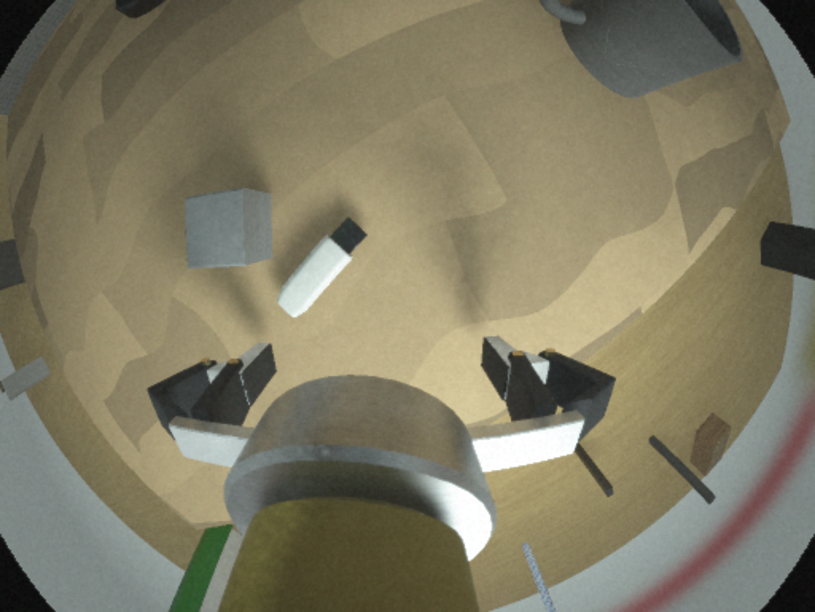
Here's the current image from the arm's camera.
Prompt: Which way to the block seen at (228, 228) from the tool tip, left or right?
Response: Easy: left.

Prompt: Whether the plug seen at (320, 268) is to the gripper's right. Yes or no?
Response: no

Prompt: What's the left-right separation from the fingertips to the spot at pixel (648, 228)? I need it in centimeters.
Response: 17.0 cm to the right, roughly.

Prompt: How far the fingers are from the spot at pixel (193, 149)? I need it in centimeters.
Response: approx 15.1 cm

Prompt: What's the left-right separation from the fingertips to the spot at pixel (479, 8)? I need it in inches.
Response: 2.2 in to the right, approximately.

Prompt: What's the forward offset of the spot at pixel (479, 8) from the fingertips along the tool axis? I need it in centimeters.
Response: 1.2 cm more.

